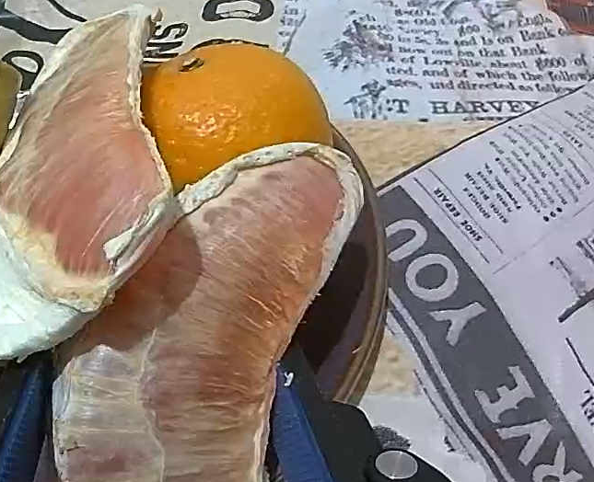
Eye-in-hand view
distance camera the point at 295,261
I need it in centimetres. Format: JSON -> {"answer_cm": 12.2}
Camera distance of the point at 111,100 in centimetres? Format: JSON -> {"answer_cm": 12.1}
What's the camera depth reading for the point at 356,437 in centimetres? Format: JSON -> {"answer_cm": 9.0}
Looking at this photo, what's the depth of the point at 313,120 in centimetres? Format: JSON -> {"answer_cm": 14.6}
